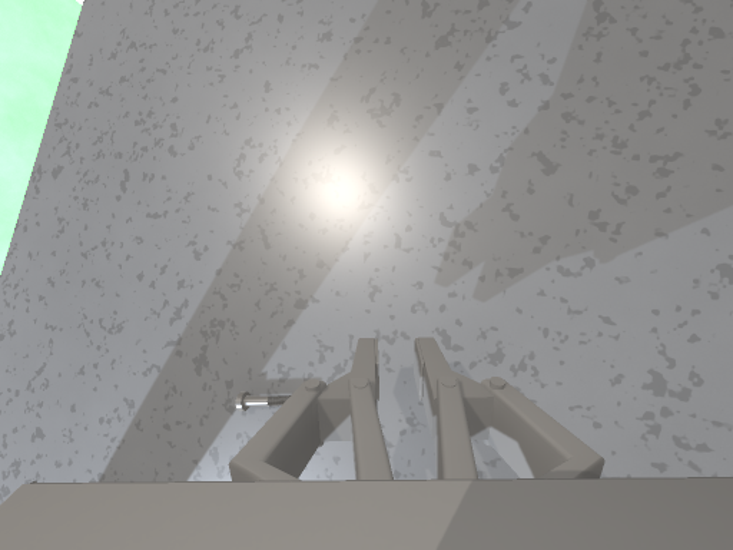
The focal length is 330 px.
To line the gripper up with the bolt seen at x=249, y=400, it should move 0.073 m to the left and 0.042 m down.
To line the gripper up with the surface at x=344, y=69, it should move 0.025 m to the left and 0.124 m up.
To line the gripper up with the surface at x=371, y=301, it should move 0.010 m to the left and 0.007 m up.
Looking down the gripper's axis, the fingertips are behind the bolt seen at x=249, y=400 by 0.022 m.
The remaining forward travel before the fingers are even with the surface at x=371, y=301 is 0.038 m.
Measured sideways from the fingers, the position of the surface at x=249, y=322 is 0.078 m to the left.
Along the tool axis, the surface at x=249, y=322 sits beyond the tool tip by 0.047 m.
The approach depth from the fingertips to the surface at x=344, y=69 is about 0.098 m.
